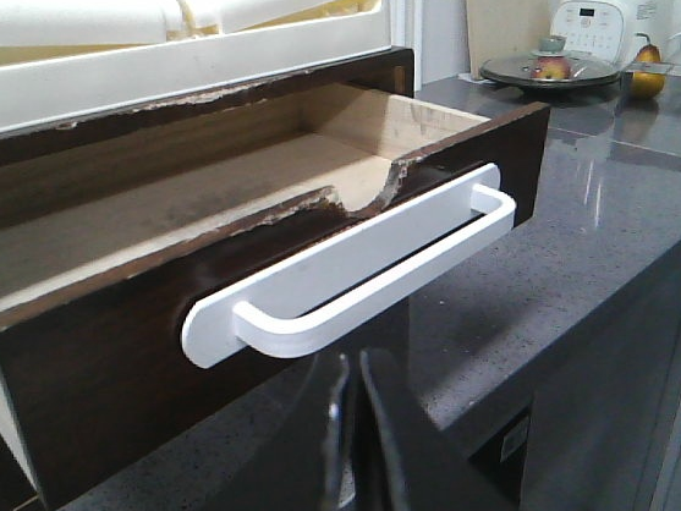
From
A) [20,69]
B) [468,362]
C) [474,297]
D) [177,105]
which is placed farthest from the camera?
[474,297]

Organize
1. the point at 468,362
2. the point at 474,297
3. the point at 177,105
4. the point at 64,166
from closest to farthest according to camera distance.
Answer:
the point at 177,105 → the point at 64,166 → the point at 468,362 → the point at 474,297

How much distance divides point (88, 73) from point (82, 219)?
0.389 feet

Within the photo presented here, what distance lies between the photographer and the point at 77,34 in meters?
0.281

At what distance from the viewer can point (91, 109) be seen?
295mm

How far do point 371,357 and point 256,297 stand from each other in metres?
0.138

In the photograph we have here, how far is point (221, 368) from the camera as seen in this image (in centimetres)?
24.0

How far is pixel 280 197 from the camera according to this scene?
1.331ft

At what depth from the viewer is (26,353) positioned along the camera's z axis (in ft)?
0.595

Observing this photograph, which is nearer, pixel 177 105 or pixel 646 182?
pixel 177 105

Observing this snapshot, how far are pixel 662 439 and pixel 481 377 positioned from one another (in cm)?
68.4

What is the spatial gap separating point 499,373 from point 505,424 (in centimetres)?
8.6

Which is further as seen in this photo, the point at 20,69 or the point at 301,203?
the point at 20,69

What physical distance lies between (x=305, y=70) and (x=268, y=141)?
130mm

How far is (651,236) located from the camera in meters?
0.600

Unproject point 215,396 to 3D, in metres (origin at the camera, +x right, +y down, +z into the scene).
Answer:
(-0.049, 0.056, 0.243)

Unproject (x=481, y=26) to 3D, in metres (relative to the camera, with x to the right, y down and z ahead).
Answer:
(0.279, -0.454, 1.163)

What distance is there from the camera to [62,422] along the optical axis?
0.200 metres

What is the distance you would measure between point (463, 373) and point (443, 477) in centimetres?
37.8

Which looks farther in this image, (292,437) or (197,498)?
(197,498)

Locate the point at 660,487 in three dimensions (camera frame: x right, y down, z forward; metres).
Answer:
(0.547, 0.394, 1.045)

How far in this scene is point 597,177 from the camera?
732 millimetres

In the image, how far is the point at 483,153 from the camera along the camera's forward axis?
328 mm
